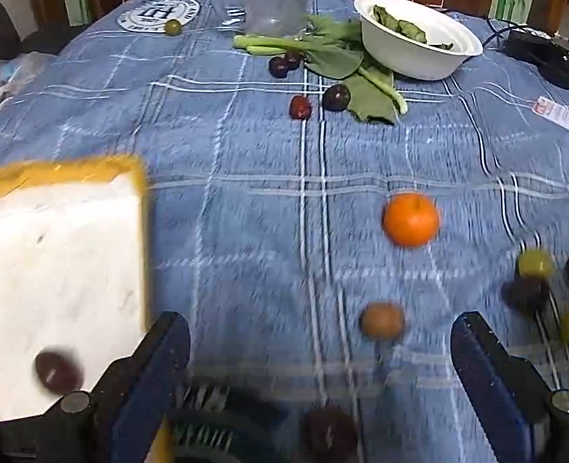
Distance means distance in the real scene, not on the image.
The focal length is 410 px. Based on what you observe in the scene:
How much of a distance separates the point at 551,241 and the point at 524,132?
0.143 m

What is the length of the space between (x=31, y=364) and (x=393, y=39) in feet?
1.316

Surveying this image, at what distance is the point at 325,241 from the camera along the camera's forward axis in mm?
266

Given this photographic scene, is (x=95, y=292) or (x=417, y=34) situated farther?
(x=417, y=34)

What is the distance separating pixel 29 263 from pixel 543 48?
627mm

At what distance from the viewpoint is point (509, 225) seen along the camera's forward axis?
27.1cm

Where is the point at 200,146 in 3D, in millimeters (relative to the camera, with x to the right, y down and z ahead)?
(-69, -68, 326)

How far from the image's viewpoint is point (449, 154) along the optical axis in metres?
0.322

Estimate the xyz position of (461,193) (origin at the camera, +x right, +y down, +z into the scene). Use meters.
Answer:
(0.134, -0.028, 0.292)

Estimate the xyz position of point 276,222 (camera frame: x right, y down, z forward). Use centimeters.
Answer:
(-0.5, -0.6, 27.4)

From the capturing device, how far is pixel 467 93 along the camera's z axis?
39.3 centimetres

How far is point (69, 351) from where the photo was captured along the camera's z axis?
0.210m

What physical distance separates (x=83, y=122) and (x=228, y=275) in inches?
8.88

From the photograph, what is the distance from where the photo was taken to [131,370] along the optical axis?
8.7 cm

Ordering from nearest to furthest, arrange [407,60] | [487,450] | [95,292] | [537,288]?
[487,450] → [537,288] → [95,292] → [407,60]

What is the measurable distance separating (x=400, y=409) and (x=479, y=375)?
0.124 meters

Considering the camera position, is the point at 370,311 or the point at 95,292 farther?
the point at 95,292

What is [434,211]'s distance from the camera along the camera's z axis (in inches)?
9.92

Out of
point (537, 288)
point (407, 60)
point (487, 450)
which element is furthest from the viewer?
point (407, 60)

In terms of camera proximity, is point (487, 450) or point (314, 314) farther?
point (314, 314)

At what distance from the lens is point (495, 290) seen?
237mm

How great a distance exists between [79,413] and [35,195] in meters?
0.250

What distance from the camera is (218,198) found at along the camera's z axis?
28.7cm
